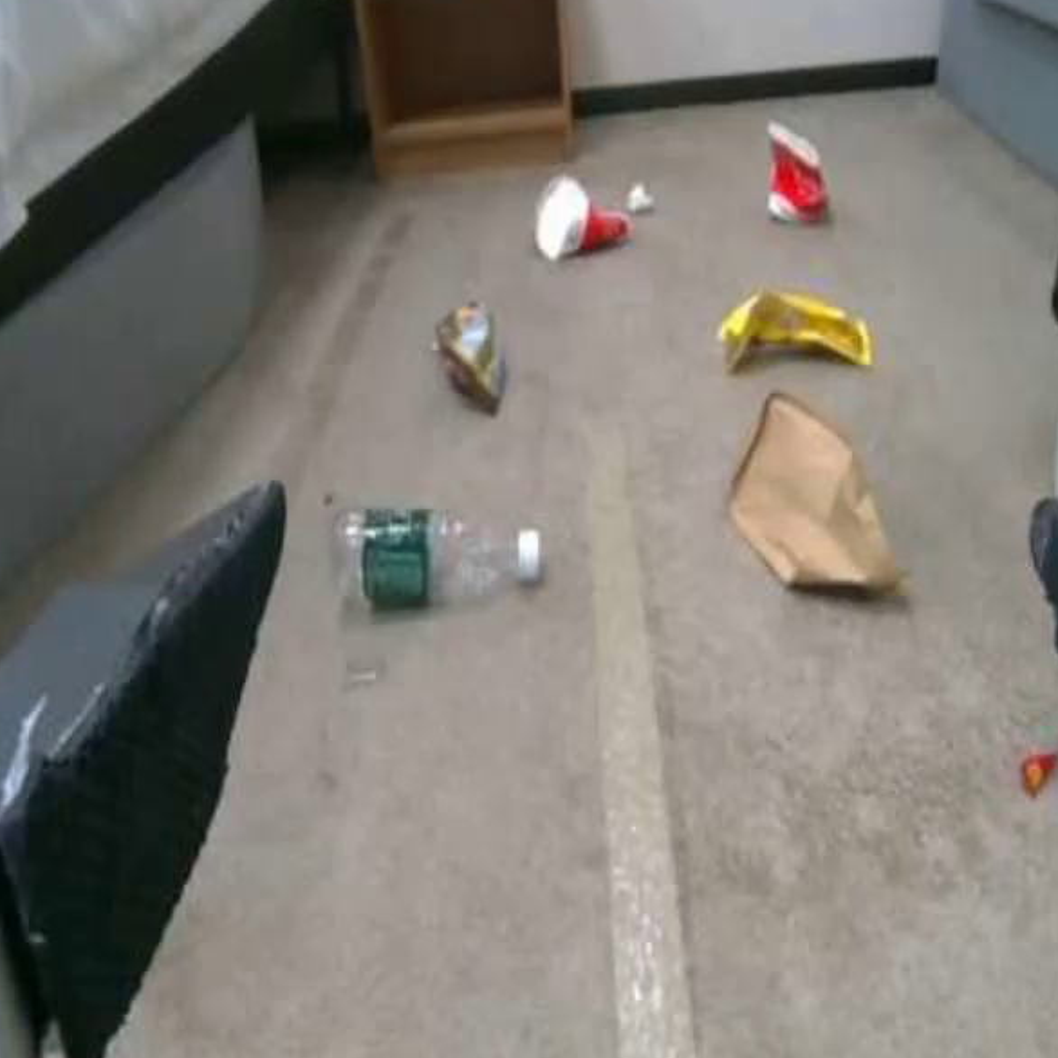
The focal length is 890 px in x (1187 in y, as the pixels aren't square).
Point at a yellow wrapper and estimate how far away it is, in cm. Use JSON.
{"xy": [798, 320], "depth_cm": 97.4}
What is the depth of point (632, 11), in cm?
185.6
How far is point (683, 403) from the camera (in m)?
0.933
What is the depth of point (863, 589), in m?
0.685
